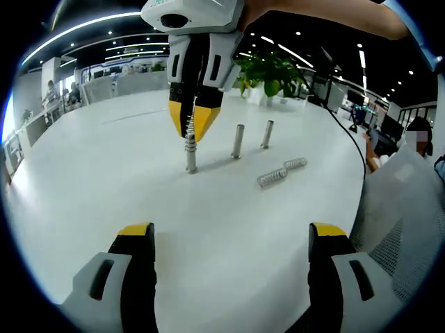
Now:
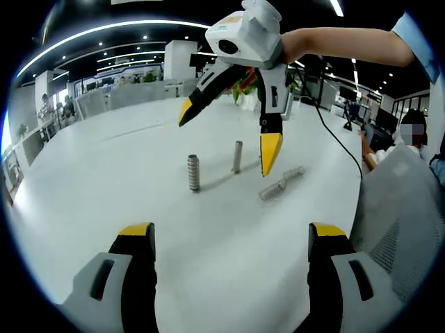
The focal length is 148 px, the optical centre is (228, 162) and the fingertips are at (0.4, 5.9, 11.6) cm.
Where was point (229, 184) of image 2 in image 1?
[228, 169]
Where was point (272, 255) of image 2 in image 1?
[270, 245]
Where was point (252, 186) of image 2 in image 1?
[251, 172]
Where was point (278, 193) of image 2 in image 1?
[278, 181]
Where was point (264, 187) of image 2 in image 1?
[263, 173]
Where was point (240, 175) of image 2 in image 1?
[240, 161]
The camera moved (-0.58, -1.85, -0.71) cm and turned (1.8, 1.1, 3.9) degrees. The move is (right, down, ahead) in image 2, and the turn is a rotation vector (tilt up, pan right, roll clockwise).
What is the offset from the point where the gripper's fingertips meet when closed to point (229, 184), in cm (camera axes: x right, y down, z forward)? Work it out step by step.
In image 1: (228, 169)
Lens distortion: too large to triangulate
Depth by eye ≈ 24.0 cm
Right of the camera ≈ 0.3 cm
Down from the camera ≈ 3.7 cm
From the fingertips = (right, down, depth) − fingertips = (0.3, 3.7, 24.0) − (0.4, 5.9, 11.6) = (-0.1, -2.2, 12.4) cm
Would closing now pinch that exact spot? no
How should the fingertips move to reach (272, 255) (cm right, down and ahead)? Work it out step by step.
In image 1: (270, 245)
Lens distortion: too large to triangulate
Depth by eye ≈ 13.7 cm
Right of the camera ≈ 5.1 cm
Down from the camera ≈ 10.6 cm
From the fingertips = (right, down, depth) − fingertips = (5.1, 10.6, 13.7) − (0.4, 5.9, 11.6) = (4.7, 4.7, 2.1) cm
Would closing now pinch that exact spot? no
